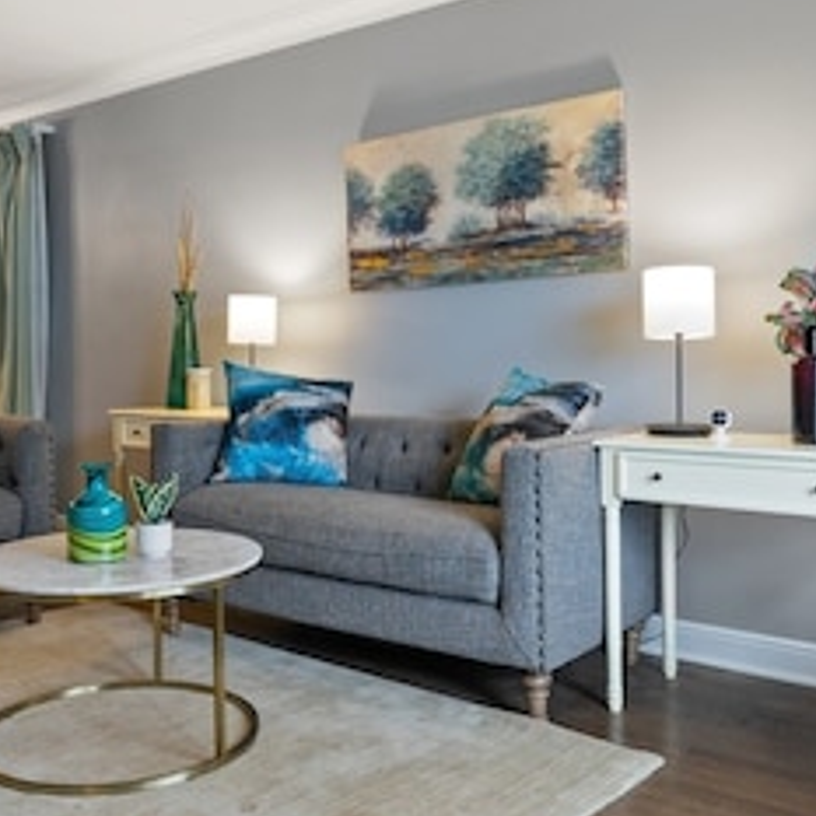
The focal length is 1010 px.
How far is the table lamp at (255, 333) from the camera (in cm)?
420.7
